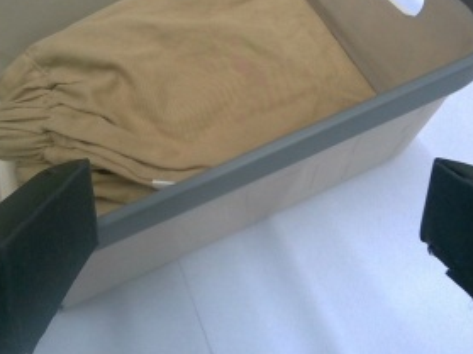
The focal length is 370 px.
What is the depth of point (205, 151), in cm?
20.5
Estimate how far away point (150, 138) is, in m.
0.204
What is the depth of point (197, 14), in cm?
23.5
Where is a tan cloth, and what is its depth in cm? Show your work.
Pixel: (205, 65)
Edges: (1, 157), (317, 17)
Apparent size = √((317 − 1)² + (157 − 17)²) = 346 px
Real size ≈ 20.7 cm
Distance = focal length × real size / apparent size = 370 × 20.7 / 346 = 22.1 cm
